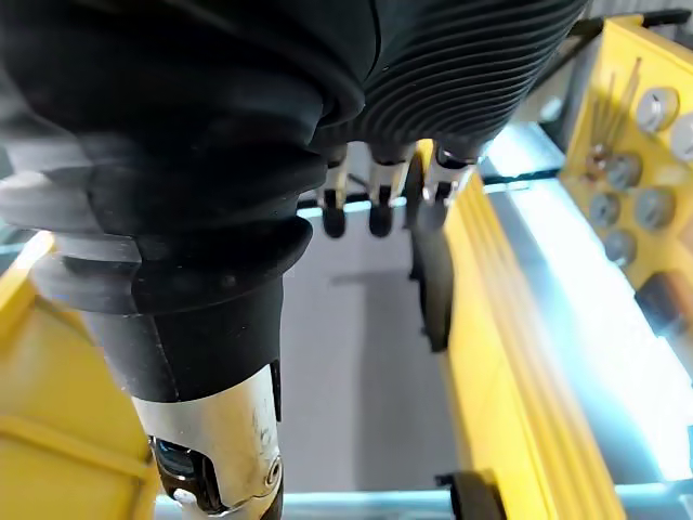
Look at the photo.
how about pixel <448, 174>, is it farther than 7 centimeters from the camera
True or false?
True

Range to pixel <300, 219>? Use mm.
78 millimeters

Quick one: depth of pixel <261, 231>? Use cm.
7 centimeters

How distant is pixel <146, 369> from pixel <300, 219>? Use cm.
5 centimeters

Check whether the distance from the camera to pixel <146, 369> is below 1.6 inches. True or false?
False

